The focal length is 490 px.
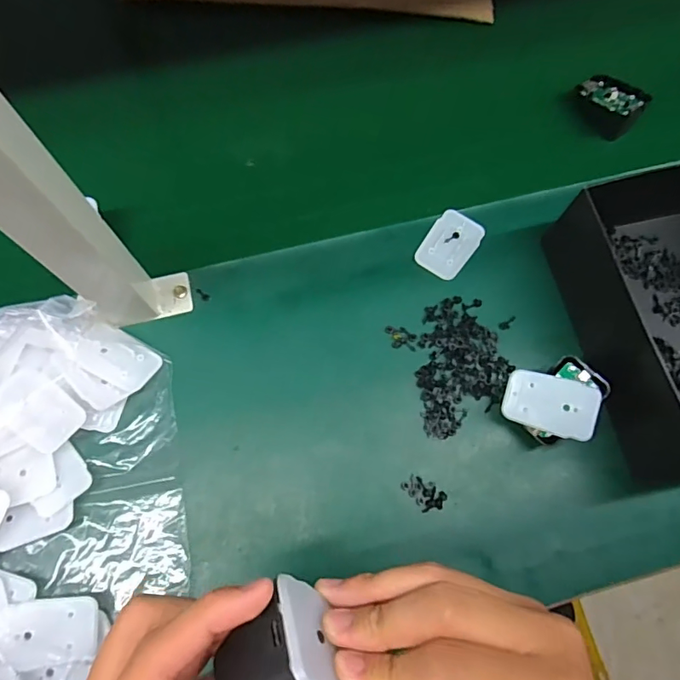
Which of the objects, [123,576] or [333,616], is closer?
[333,616]

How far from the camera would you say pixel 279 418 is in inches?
16.38

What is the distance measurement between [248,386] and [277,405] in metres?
0.030

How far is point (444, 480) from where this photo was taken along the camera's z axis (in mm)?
401

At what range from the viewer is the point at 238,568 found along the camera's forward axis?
0.377m

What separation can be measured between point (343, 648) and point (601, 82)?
58.5 centimetres

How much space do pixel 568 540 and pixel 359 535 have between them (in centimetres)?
16.7

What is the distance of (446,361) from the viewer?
0.428m

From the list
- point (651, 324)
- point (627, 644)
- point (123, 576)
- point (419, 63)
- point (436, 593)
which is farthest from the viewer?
point (627, 644)

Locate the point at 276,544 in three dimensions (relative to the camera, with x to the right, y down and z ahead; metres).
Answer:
(-0.050, 0.160, 0.385)

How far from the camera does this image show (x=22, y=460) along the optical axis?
38.1cm

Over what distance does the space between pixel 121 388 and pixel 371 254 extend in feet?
0.813

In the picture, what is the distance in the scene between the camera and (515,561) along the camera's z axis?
1.256 ft

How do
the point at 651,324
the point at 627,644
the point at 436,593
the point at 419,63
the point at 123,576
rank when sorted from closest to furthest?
the point at 436,593 → the point at 123,576 → the point at 651,324 → the point at 419,63 → the point at 627,644

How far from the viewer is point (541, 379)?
15.52 inches

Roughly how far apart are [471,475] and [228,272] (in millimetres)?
278

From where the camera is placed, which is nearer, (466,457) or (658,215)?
(466,457)

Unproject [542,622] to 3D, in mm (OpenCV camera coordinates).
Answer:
(80, 112, 196)

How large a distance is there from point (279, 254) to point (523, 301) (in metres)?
0.229

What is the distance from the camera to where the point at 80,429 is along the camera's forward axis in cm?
39.8

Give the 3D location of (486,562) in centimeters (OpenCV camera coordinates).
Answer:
(11.4, 17.3, 38.3)

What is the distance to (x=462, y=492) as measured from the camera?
0.399m

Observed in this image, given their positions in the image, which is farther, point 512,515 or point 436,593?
point 512,515
